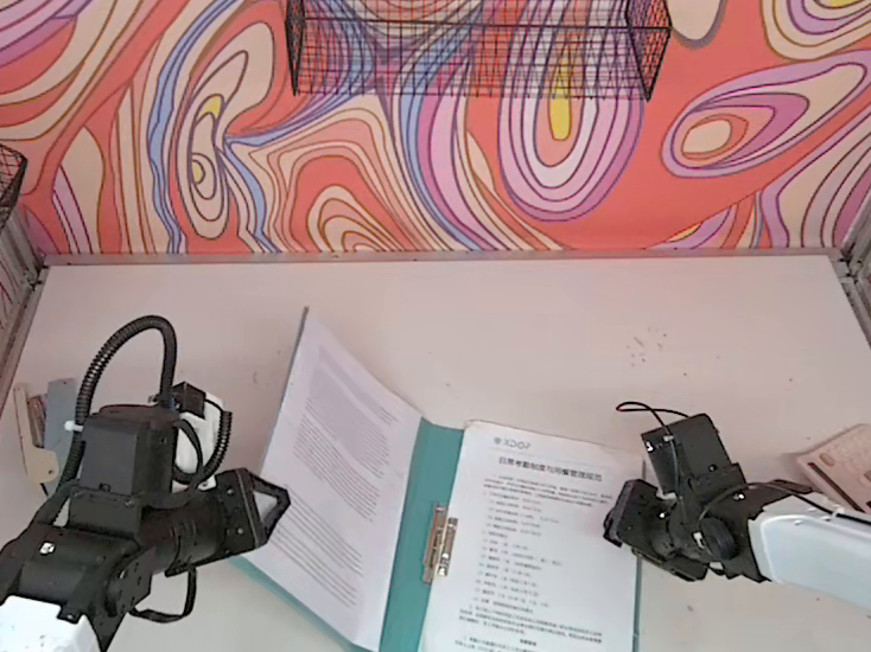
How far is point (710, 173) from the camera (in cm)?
118.5
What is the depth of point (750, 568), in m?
0.67
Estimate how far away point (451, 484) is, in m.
1.00
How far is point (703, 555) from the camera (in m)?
0.71
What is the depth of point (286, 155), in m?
1.15
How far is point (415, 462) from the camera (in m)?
1.01
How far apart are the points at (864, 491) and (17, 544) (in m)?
0.87
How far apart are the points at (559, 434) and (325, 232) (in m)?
0.45
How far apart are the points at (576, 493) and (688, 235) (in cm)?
48.3
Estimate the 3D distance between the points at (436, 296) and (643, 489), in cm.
50.8
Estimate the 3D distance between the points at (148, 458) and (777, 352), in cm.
85.0
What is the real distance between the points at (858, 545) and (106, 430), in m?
0.51
